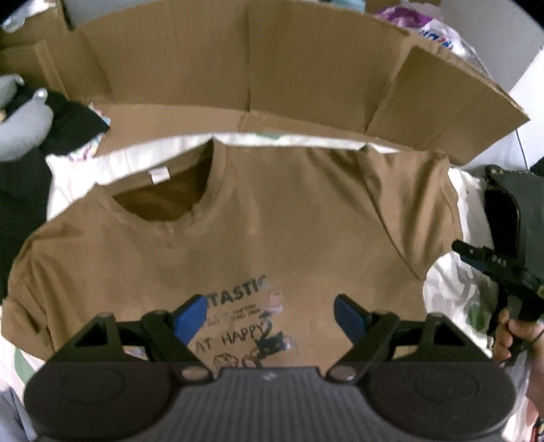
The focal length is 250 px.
What's the camera's distance to the flattened cardboard sheet at pixel (258, 64)? Answer in millimetres.
343
Give me the depth of the white sheet at pixel (445, 289). Answer in millimetres.
334
What's the z-distance of the surface at (242, 245) from the camera? Answer in millimetres.
312
Seen from the camera, which is farther off, the surface at (130, 127) or the surface at (437, 132)?
surface at (130, 127)
